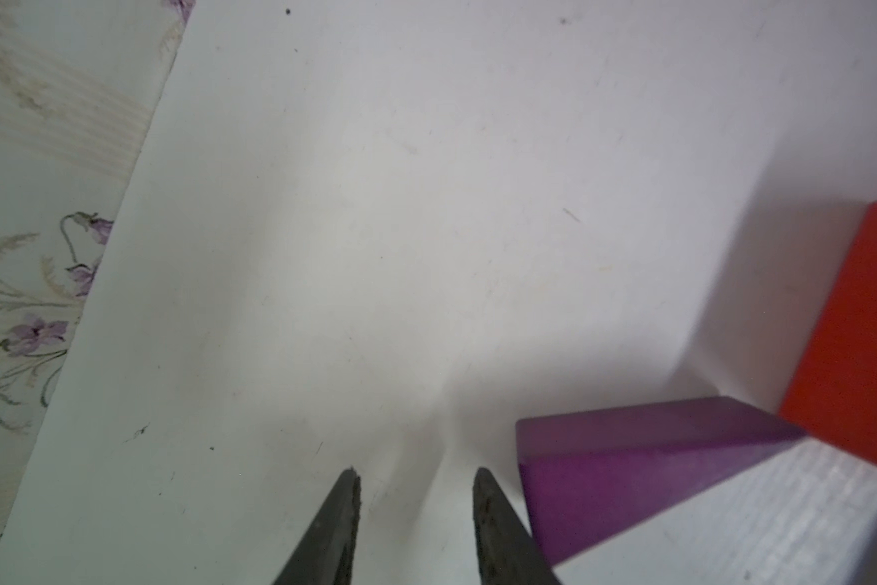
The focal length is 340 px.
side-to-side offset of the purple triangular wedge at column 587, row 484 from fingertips Right 4.0 centimeters.
